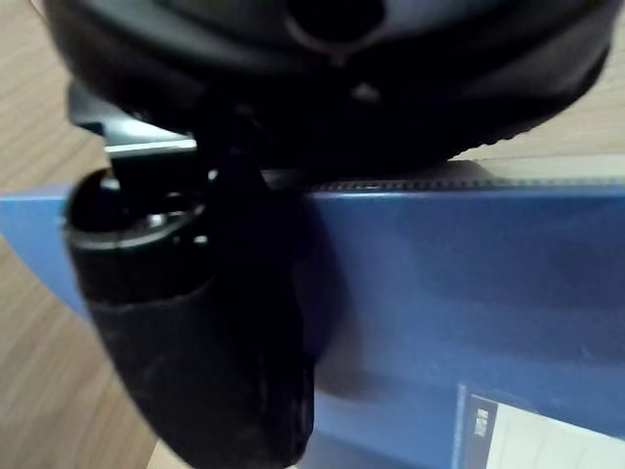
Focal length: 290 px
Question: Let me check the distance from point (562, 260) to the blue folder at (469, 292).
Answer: 2.0 cm

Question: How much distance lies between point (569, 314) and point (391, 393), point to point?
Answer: 5.9 cm

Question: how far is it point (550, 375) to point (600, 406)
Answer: 1.7 cm

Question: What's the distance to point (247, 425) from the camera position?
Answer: 7.0 cm

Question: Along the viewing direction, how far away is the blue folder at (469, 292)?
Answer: 7.1 cm

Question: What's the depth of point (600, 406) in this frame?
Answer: 7.8 cm

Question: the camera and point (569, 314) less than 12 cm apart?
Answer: Yes

